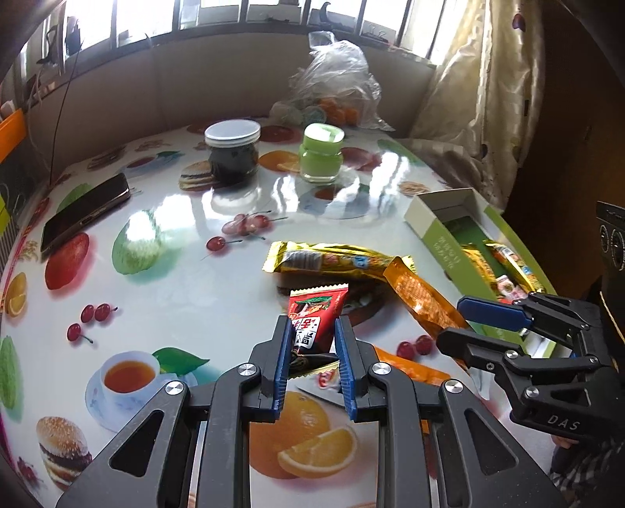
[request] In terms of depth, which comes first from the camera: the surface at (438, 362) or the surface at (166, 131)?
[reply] That would be the surface at (438, 362).
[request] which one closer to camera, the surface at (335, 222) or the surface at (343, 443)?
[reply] Going with the surface at (343, 443).
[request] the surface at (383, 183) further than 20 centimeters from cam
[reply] Yes
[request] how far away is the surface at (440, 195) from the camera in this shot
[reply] That's 27 centimeters.
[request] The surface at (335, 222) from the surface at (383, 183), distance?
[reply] About 12 centimeters.
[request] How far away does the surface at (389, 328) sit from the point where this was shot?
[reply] Approximately 19 centimeters.
